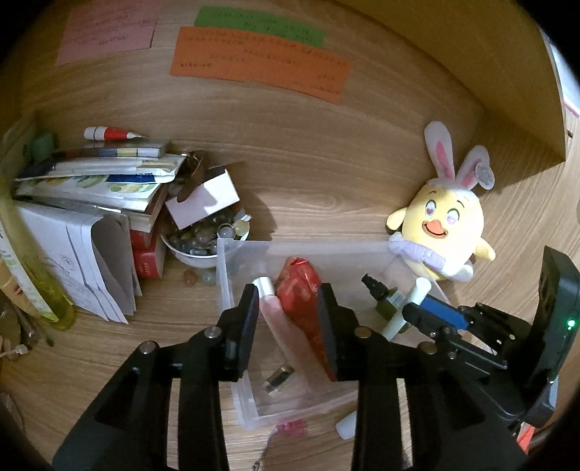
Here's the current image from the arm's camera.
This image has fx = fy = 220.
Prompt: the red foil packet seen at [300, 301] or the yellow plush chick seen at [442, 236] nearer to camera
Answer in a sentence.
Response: The red foil packet seen at [300, 301] and the yellow plush chick seen at [442, 236] differ in depth, and the closer of them is the red foil packet.

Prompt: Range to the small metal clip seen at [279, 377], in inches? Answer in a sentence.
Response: Relative to the camera, the small metal clip seen at [279, 377] sits at a depth of 6.5 in.

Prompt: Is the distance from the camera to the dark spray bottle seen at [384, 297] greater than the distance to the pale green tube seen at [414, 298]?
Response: yes

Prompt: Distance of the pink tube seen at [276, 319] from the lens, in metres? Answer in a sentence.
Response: From the lens, the pink tube seen at [276, 319] is about 0.205 m away.

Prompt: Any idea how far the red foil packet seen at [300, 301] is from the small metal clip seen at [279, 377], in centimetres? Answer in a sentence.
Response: distance from the red foil packet seen at [300, 301] to the small metal clip seen at [279, 377] is roughly 7.7 cm

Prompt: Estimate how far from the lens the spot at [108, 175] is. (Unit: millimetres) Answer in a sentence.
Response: The camera sees the spot at [108, 175] at a depth of 135 mm.

